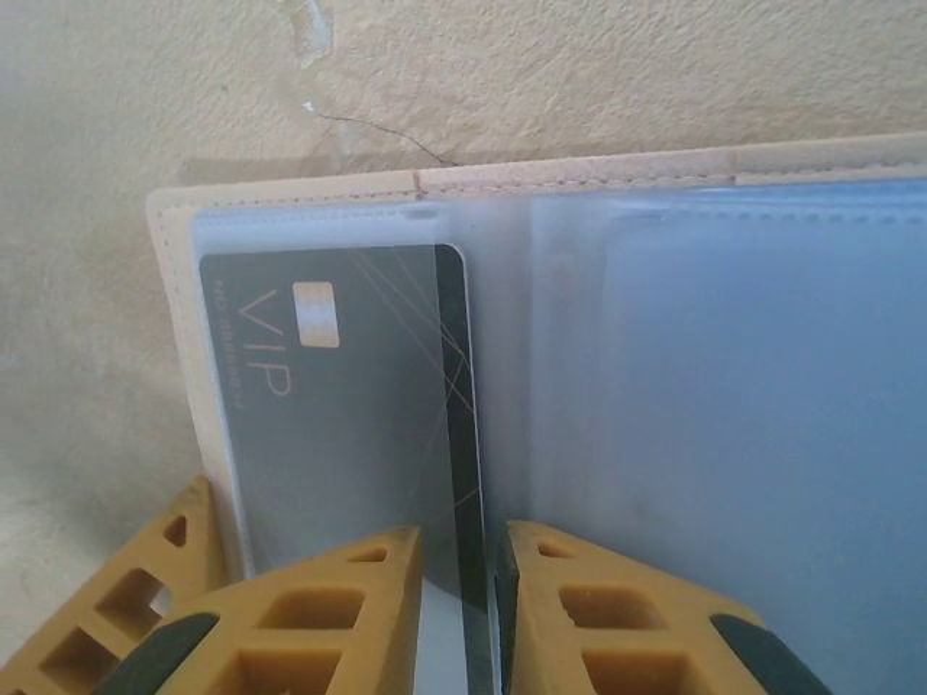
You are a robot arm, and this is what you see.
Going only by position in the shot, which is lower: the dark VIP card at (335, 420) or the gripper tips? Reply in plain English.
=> The gripper tips are lower in the shot.
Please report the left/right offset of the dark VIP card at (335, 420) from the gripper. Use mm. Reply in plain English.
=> The lateral shift required before the jaws line up with the dark VIP card at (335, 420) is 23 millimeters to the left.
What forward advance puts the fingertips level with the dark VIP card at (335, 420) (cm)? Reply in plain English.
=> For the fingertips to be even with the dark VIP card at (335, 420), the arm must advance 1.4 centimeters.
